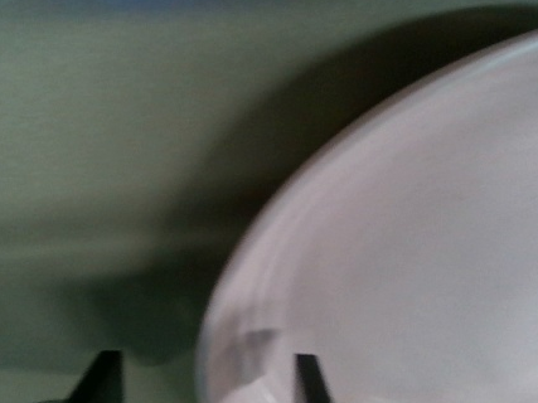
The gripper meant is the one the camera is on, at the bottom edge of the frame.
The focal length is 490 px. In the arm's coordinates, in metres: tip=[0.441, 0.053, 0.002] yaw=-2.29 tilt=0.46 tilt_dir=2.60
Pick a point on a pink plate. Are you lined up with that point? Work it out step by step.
Pink plate: at (449, 255)
Spot straight below the gripper: (207, 394)
Error right in the image ≈ 0.077 m
Error up in the image ≈ 0.047 m
Image right, in the arm's axes = (cos(yaw), sin(yaw)) = (cos(-2.29), sin(-2.29)) = (-0.659, -0.752)
Image up, in the arm's axes = (-sin(yaw), cos(yaw)) = (0.752, -0.659)
Move = error right × image right + error up × image up = 0.077 × (-0.659, -0.752) + 0.047 × (0.752, -0.659) = (-0.015, -0.089) m
Goal = tip + move = (0.441, 0.053) + (-0.015, -0.089) = (0.426, -0.036) m
Length of the move = √((-0.015)² + (-0.089)²) = 0.090 m
Lined up (within 0.02 m)? 0.090 ≥ 0.02, so no
